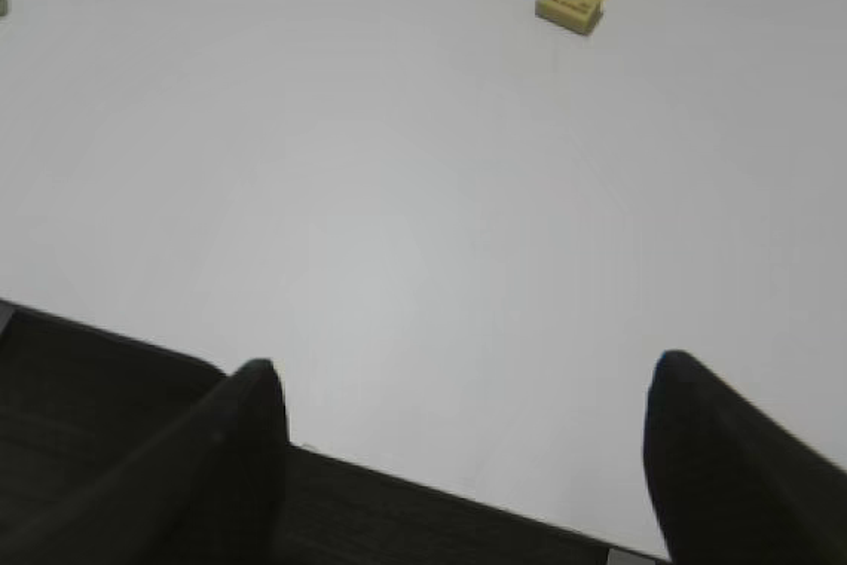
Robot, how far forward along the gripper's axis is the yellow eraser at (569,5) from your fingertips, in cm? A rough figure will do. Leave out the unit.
32
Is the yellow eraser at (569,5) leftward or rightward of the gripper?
right
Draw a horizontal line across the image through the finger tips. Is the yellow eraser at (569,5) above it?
yes
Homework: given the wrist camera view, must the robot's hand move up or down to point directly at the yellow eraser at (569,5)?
up
